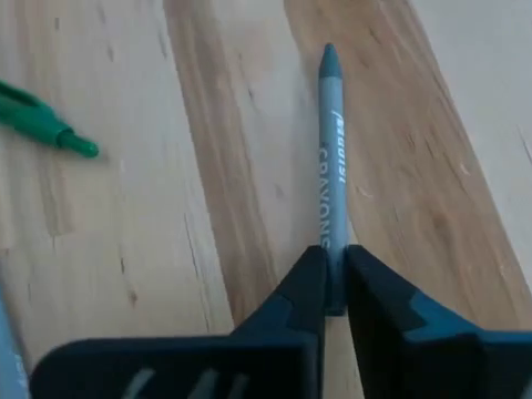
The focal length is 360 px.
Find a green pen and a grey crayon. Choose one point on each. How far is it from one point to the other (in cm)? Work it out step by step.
Green pen: at (21, 111), depth ≈ 10.7 cm
Grey crayon: at (328, 145), depth ≈ 9.4 cm
Offset in the image plane ≈ 9.2 cm
Depth offset = 10.7 − 9.4 = 1.3 cm
Distance = √(offset in the image plane² + depth offset²) = √(9.2² + 1.3²) = 9.3 cm
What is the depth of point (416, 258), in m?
0.093
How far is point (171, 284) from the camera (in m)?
0.100
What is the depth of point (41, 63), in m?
0.115
